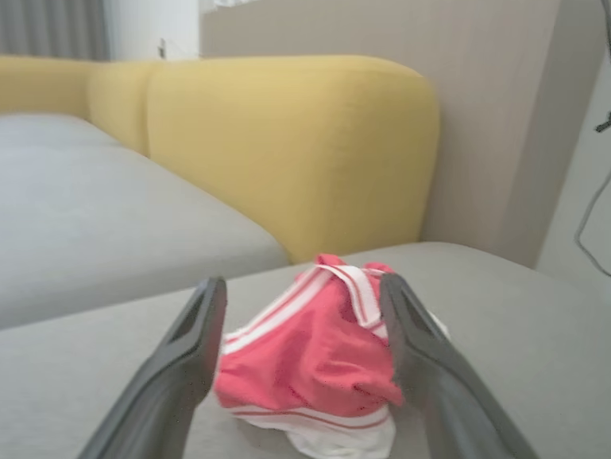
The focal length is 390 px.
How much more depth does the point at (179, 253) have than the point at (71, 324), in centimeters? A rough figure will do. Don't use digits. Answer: twenty-six centimetres
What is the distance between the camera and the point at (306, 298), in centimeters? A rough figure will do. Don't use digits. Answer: twenty-six centimetres
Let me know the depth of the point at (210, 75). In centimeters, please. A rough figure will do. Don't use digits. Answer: one hundred eight centimetres
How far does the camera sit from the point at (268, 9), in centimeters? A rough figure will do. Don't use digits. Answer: one hundred thirty-three centimetres
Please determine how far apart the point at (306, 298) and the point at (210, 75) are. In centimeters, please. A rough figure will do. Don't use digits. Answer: ninety-seven centimetres
